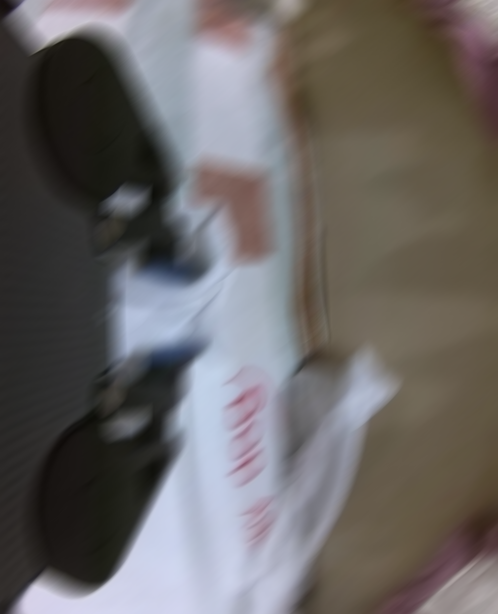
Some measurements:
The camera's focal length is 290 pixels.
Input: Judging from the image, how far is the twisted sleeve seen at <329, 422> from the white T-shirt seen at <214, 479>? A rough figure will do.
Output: Straight line: 10 cm.
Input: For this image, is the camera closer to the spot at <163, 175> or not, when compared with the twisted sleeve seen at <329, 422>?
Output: yes
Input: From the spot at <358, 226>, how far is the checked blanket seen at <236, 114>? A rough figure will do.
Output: Roughly 14 cm.
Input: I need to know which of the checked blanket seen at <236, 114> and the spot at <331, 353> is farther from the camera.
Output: The spot at <331, 353> is farther.
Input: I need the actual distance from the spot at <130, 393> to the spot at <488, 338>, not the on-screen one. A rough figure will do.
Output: About 22 cm apart.
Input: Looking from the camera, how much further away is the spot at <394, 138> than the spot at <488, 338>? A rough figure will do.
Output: Roughly 3 cm farther from the camera.
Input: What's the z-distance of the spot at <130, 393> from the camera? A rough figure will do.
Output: Maybe 7 cm.
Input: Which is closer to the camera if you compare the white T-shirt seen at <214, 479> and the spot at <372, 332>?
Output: It looks like the white T-shirt seen at <214, 479> is nearer.
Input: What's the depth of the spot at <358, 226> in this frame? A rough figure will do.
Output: Close to 23 cm.
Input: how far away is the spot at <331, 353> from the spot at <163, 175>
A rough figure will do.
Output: Somewhere around 22 cm.
